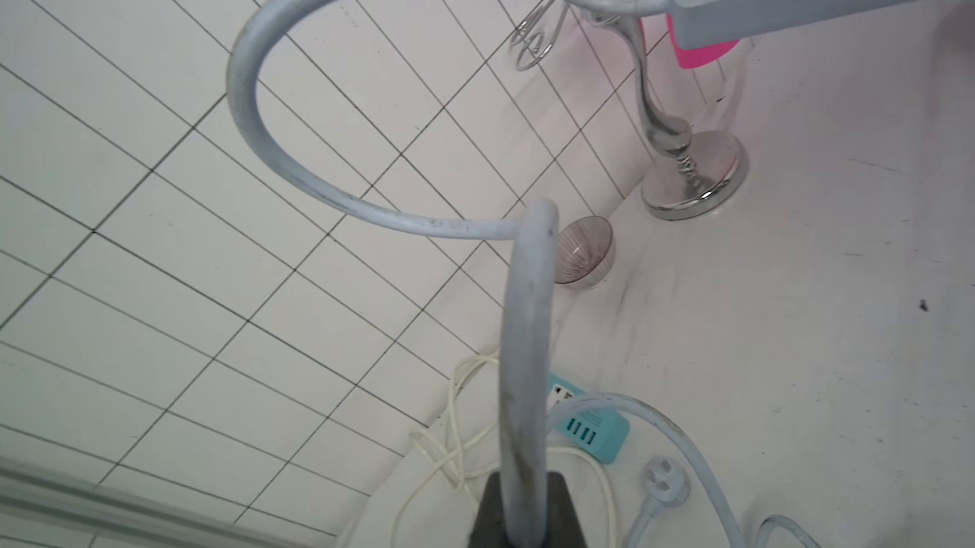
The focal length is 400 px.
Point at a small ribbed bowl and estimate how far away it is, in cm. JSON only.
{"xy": [586, 248], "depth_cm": 59.1}
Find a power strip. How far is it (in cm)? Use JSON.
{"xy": [598, 431], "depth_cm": 40.5}
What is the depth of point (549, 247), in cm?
6.8
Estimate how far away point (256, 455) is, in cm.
54.1
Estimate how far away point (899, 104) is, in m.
0.447
